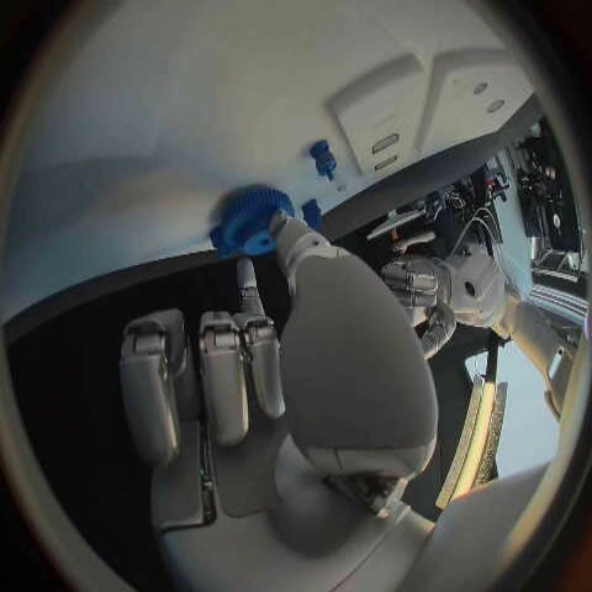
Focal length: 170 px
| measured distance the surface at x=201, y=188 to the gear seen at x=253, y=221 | 4 centimetres |
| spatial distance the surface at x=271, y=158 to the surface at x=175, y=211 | 7 centimetres |
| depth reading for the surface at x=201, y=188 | 8 centimetres |
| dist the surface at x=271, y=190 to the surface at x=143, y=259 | 12 centimetres |
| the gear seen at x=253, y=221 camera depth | 12 centimetres |
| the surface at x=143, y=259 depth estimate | 11 centimetres |
